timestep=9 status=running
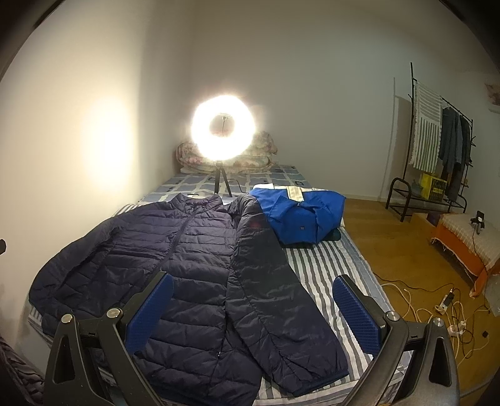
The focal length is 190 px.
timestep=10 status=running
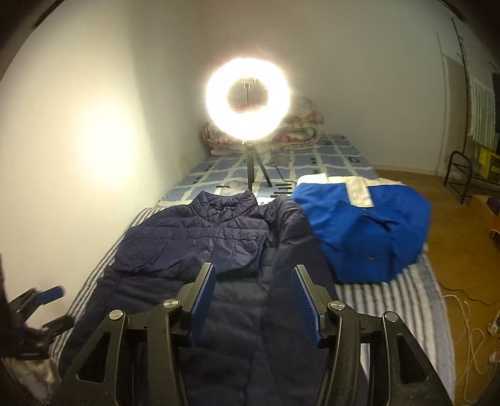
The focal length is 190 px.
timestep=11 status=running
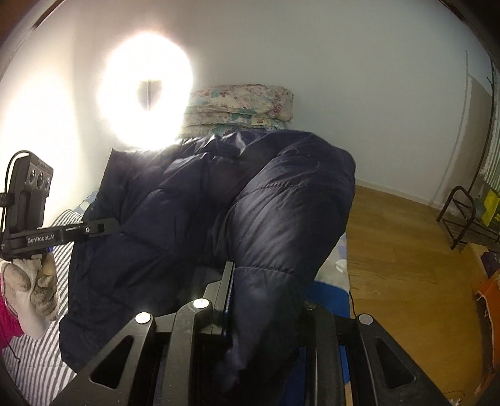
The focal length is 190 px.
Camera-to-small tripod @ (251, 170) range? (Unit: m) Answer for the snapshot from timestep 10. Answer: 0.736 m
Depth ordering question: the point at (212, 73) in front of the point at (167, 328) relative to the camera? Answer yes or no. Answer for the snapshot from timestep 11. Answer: no
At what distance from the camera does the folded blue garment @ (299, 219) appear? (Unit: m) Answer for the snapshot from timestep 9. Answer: 0.575 m
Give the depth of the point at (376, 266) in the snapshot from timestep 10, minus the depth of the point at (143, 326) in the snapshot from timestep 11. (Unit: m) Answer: 0.254 m
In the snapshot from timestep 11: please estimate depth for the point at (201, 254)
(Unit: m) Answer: 0.154 m
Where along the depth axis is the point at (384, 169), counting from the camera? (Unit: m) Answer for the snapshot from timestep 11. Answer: 1.205 m
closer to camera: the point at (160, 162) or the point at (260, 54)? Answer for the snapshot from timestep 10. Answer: the point at (160, 162)
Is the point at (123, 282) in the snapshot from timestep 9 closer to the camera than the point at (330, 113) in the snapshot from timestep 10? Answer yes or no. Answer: yes
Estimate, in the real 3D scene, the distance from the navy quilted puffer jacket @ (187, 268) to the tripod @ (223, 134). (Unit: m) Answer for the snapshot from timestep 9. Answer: 0.641 m
